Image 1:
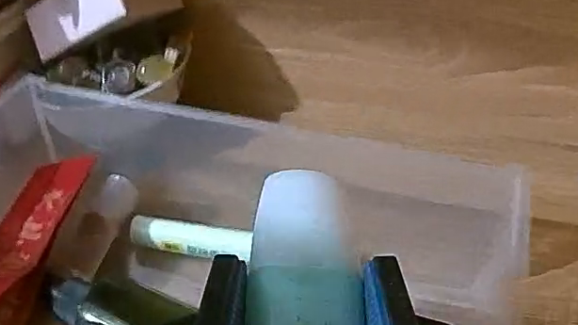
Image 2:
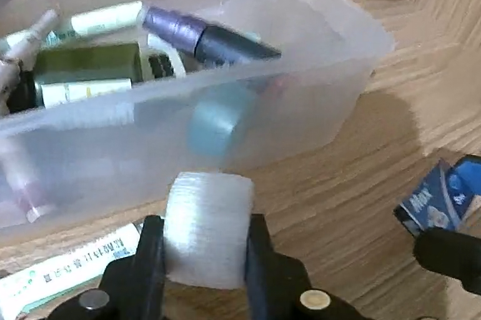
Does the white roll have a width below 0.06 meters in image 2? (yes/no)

yes

